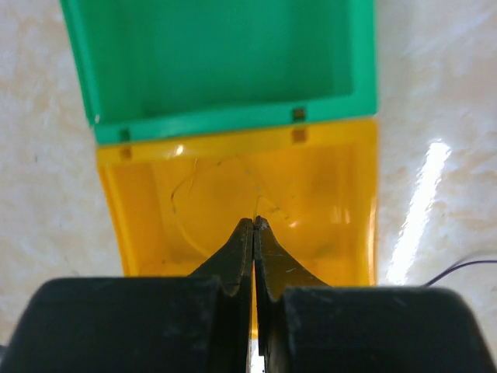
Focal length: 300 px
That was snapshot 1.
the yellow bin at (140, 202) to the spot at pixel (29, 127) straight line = 12.6 centimeters.
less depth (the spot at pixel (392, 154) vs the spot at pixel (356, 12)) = The spot at pixel (356, 12).
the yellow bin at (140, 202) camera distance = 22.3 centimeters.
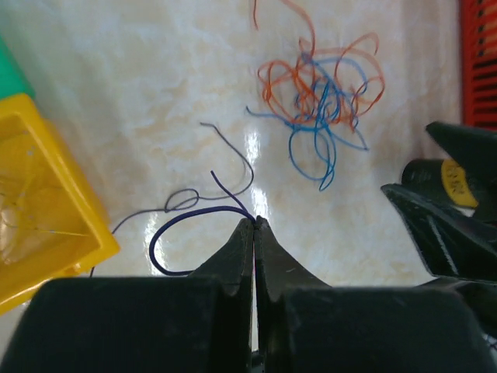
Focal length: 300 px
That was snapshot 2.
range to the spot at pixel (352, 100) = 36.1 centimeters.
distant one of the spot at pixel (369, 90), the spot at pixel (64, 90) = The spot at pixel (369, 90).
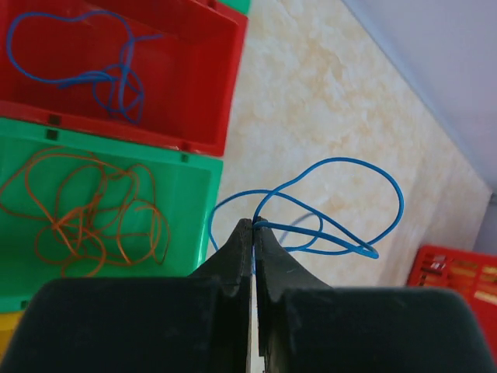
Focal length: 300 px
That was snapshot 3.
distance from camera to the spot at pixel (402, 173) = 54.4 centimeters.
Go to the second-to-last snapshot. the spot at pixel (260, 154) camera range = 32.9 centimeters.
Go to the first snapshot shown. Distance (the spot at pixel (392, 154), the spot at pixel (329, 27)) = 9.4 centimeters.
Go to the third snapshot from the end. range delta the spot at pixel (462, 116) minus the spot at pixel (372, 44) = 7.0 centimeters.
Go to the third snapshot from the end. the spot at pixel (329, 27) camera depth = 19.4 centimeters.
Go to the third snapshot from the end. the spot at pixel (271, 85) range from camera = 21.0 centimeters.
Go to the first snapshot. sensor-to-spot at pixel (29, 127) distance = 25.3 centimeters.
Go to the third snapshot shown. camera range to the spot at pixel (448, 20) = 39.1 centimeters.
